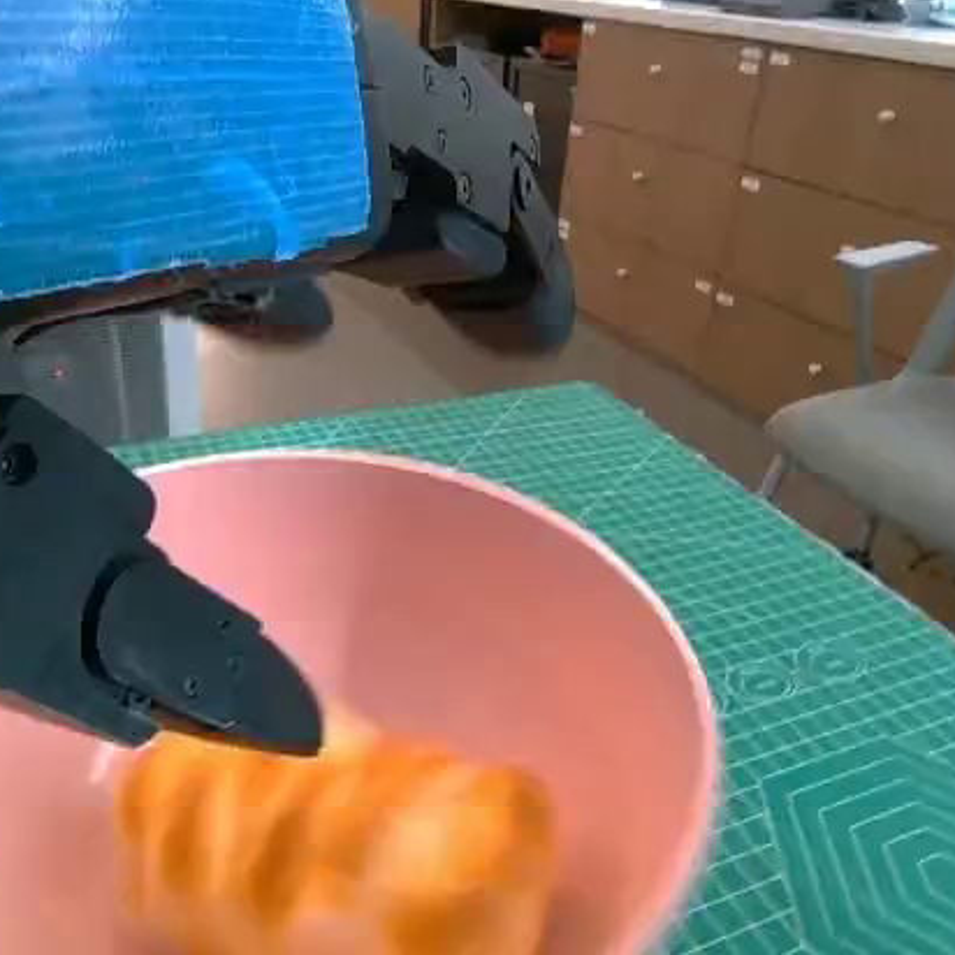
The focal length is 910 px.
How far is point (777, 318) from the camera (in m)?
1.794
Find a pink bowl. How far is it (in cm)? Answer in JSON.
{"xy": [432, 596], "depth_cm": 28.8}
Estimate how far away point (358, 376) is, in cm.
200.3
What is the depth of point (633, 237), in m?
2.126
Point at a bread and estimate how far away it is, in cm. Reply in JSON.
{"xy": [385, 844], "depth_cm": 21.5}
